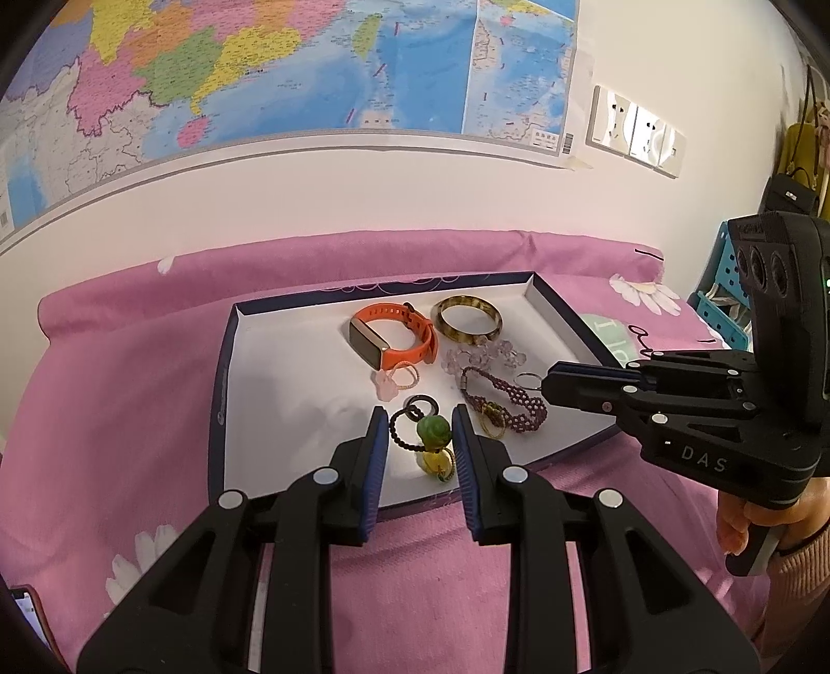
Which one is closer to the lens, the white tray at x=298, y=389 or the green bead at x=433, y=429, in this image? green bead
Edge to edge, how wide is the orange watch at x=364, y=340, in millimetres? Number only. 69
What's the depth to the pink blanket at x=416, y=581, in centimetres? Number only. 13.0
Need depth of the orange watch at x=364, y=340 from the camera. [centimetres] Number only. 23.2
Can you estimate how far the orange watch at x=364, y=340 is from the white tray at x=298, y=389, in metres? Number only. 0.061
